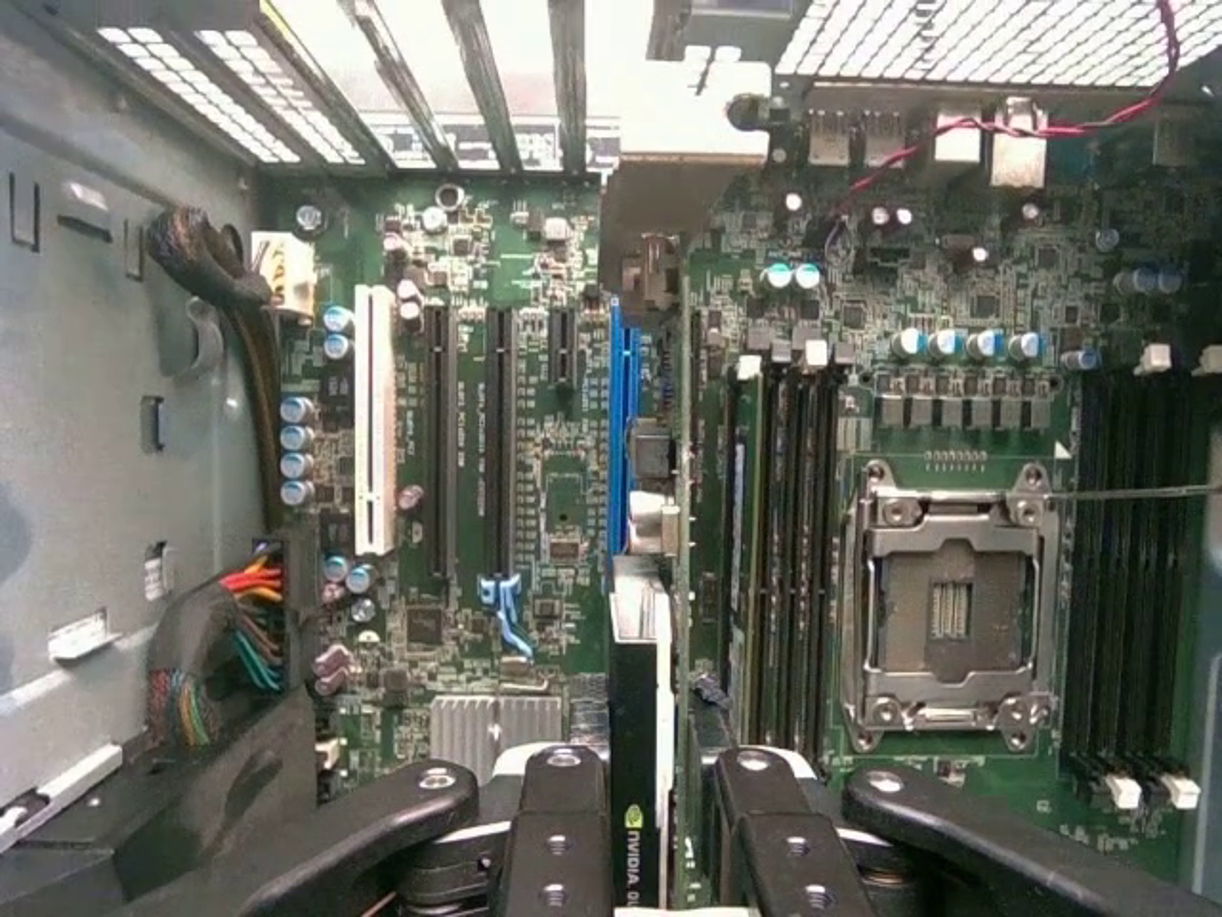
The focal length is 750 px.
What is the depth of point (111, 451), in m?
0.177
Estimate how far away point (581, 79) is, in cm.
17.6
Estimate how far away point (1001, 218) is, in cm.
25.4
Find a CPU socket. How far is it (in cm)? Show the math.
Pixel: (948, 593)
Endpoints: (946, 730), (952, 492)
Apparent size = √((952 - 946)² + (730 - 492)²) = 238 px
True size ≈ 8.4 cm
Distance = focal length · true size / apparent size = 750 · 8.4 / 238 = 26.5 cm
